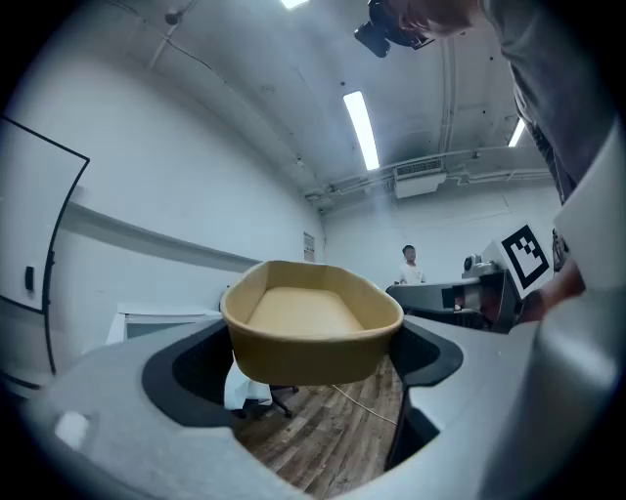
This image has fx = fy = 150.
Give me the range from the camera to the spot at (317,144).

2037mm

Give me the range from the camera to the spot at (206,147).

1197mm

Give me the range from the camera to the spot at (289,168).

2382mm

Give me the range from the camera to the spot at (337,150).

2167mm

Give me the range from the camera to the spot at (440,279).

2333mm

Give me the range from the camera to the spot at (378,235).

3048mm

